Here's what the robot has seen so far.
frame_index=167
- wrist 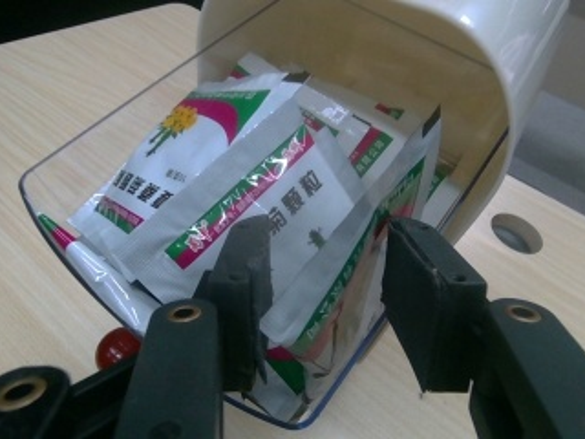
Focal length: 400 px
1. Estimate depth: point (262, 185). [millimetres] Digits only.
118
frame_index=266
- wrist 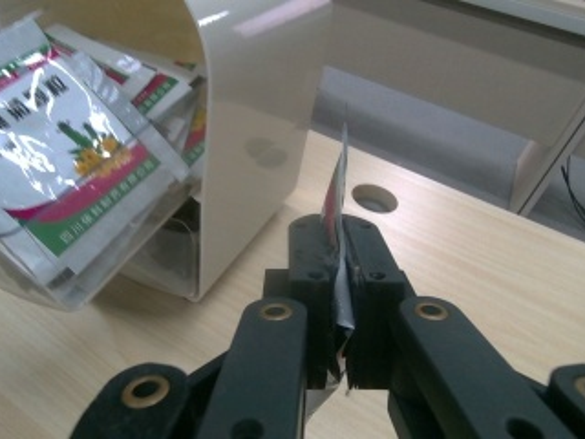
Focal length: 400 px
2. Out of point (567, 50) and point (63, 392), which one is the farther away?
point (567, 50)
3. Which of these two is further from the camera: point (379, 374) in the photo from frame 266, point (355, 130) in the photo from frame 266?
point (355, 130) in the photo from frame 266
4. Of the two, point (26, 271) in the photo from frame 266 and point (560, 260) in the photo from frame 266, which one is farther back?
point (560, 260) in the photo from frame 266
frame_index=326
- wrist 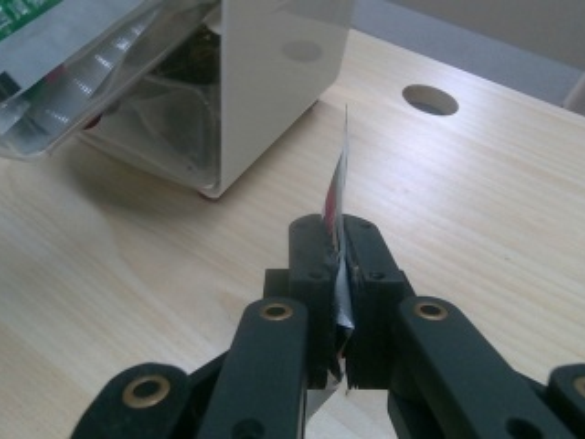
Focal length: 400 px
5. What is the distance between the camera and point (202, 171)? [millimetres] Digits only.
191
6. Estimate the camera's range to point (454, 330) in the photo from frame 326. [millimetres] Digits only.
66
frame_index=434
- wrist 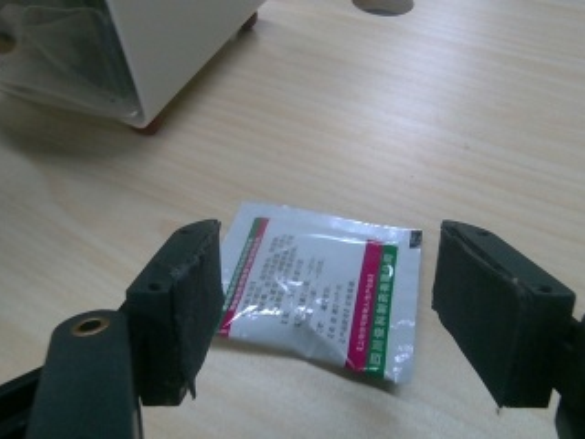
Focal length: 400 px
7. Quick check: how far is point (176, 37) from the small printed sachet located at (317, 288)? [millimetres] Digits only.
137
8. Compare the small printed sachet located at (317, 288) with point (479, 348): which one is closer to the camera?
point (479, 348)
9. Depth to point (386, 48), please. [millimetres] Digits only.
275
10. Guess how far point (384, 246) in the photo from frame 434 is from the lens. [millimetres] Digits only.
173
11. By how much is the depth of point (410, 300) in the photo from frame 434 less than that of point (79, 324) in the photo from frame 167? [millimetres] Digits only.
89
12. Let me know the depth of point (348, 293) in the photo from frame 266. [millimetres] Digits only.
85
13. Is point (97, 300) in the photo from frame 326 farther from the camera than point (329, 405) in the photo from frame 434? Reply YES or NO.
YES.
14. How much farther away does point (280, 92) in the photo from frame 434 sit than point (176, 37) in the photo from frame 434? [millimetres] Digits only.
51
